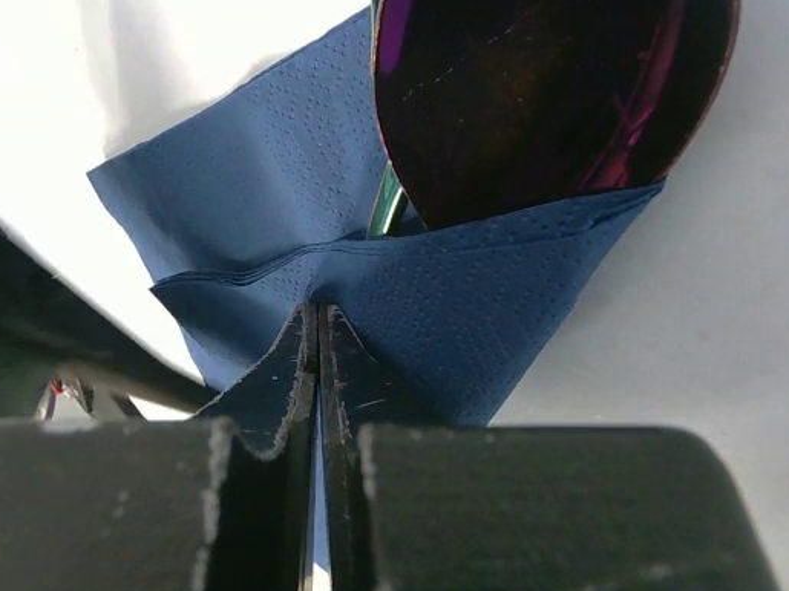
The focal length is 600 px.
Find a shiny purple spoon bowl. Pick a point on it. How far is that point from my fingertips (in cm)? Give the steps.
Where the fingertips would meet: at (320, 314), depth ~ 14.9 cm
Shiny purple spoon bowl: at (558, 11), depth ~ 7.4 cm
Ahead = object depth - fingertip depth = 7.4 - 14.9 = -7.5 cm
Right of the fingertips ~ 3.0 cm
Down from the fingertips ~ -4.6 cm
Total distance = sqrt(ahead**2 + right**2 + down**2) = sqrt((-7.5)**2 + 3.0**2 + (-4.6)**2) = 9.3 cm
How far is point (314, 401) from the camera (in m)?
0.089
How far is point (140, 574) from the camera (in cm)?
3.0
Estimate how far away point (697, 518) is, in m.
0.031
